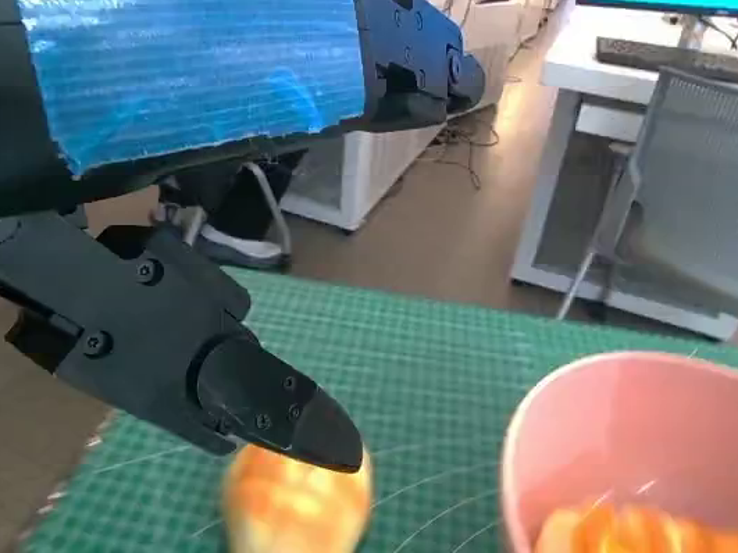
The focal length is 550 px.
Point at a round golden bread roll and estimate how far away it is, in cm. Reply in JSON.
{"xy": [284, 505], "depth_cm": 24.0}
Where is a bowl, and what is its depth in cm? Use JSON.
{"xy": [692, 438], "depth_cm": 28.4}
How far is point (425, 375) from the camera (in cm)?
39.6
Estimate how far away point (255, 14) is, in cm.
6.9
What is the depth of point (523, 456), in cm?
25.8
